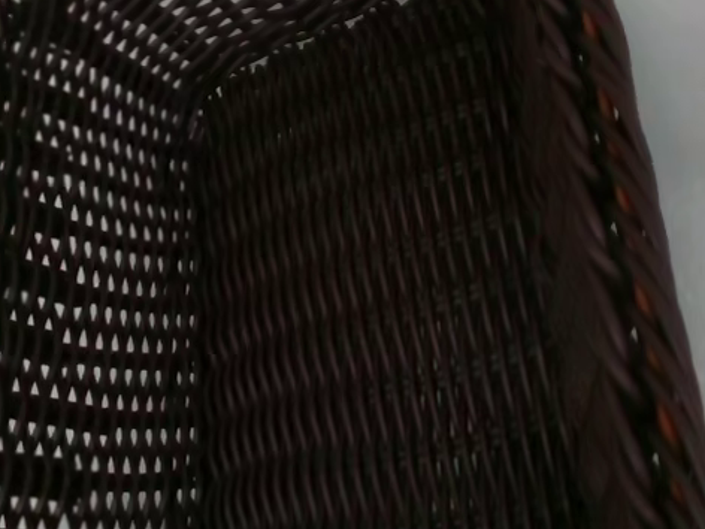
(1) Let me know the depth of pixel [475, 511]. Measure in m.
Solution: Approximately 0.294 meters.
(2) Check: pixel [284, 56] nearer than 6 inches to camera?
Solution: No.
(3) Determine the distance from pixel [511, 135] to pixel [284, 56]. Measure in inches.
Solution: Just about 4.6 inches.
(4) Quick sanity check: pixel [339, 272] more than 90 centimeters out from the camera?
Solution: No.
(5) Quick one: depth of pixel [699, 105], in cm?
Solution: Estimated at 30.0 centimeters.
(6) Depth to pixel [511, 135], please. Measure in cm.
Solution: 32.1 centimeters.
